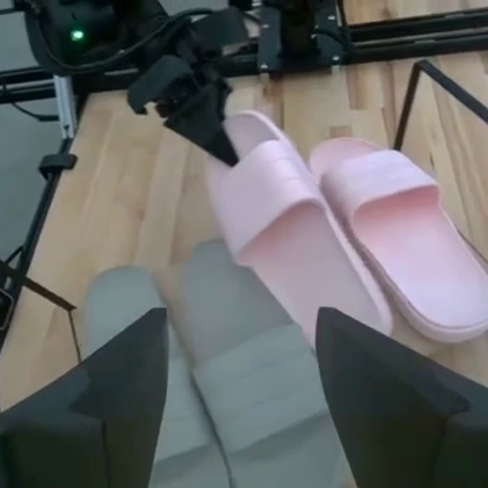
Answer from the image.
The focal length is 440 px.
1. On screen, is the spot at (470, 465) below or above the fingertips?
below
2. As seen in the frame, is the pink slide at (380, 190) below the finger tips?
no
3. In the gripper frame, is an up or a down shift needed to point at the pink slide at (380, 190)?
down
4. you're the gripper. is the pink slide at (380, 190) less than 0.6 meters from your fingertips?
yes
